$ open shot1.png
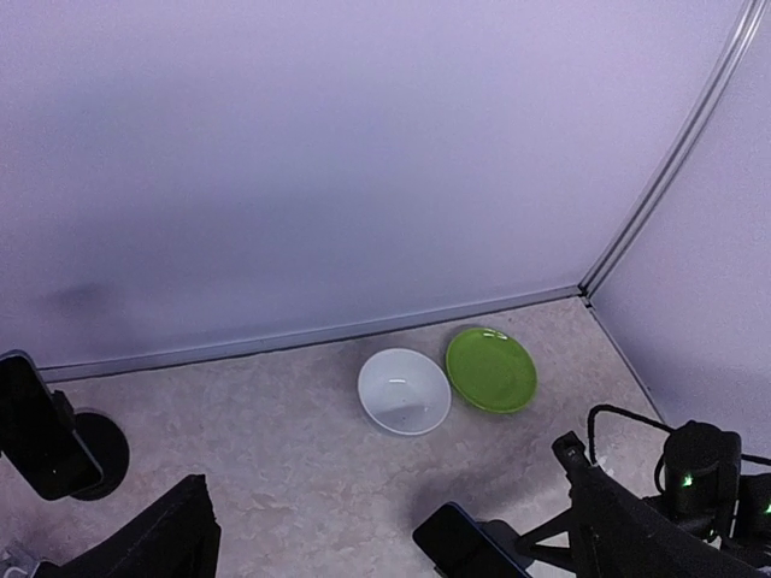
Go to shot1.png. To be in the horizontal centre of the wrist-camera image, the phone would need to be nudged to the right.
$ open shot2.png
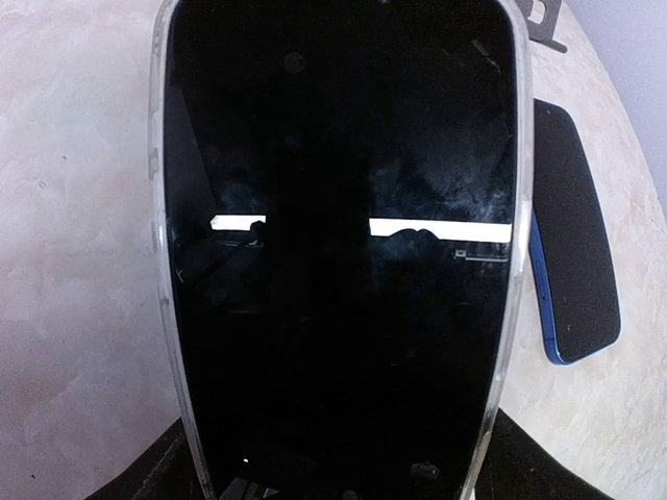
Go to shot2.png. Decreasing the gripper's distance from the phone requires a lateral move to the right.
